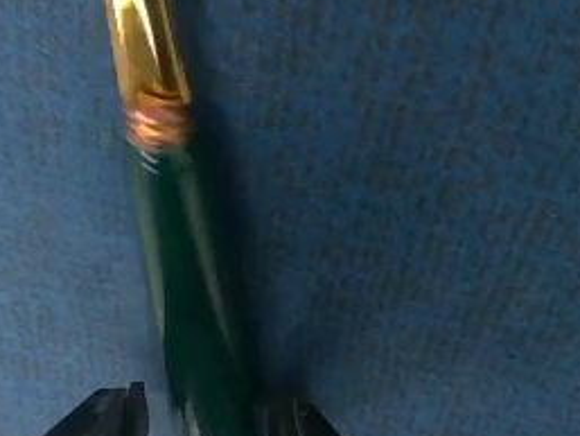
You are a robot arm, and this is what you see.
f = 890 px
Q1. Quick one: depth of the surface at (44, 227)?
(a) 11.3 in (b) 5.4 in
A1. b

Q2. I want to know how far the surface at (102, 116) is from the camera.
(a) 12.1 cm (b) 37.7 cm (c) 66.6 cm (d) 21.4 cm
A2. a

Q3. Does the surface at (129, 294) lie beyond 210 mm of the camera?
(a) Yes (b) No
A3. b

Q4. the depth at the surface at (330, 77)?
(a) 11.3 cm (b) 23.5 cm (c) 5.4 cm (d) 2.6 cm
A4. a

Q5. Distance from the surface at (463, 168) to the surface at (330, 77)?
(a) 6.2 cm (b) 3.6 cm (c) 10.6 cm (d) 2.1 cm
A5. d

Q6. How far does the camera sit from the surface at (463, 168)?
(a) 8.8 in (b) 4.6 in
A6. b

